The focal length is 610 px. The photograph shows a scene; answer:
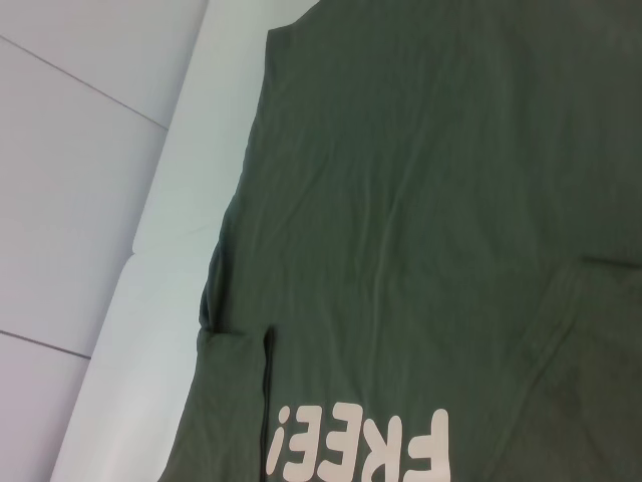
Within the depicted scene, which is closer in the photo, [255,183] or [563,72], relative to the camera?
[563,72]

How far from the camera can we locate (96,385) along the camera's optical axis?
2.696 feet

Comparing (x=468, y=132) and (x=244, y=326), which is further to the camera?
(x=244, y=326)

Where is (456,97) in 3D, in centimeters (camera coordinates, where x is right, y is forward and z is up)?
(10.0, 46.8, 11.2)

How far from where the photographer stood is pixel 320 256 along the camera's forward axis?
52.3 centimetres

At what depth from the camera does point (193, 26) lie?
108.8cm

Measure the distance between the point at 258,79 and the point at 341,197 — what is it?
12.79 inches

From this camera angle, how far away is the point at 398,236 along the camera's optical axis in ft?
1.493

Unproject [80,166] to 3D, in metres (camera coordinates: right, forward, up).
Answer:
(-0.373, 0.928, 0.118)

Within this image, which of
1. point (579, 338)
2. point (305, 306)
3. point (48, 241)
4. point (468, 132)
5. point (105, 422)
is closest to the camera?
point (579, 338)

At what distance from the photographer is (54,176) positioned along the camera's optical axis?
35.45 inches

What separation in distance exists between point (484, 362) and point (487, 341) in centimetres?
1.2

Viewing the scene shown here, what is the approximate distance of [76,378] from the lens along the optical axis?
0.887 m

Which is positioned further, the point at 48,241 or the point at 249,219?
the point at 48,241

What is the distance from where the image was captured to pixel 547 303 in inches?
13.33

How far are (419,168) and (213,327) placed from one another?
0.265m

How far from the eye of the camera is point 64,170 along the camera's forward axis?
911 millimetres

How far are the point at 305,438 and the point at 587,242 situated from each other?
0.792 feet

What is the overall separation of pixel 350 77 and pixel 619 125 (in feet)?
1.017

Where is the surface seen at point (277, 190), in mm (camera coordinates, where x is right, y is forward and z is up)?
(-52, 632, 56)

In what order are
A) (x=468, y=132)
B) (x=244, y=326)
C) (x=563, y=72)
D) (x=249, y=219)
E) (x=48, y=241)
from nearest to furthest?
(x=563, y=72) < (x=468, y=132) < (x=244, y=326) < (x=249, y=219) < (x=48, y=241)

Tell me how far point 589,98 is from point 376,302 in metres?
0.194

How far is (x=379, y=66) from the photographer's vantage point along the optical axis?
1.877 ft
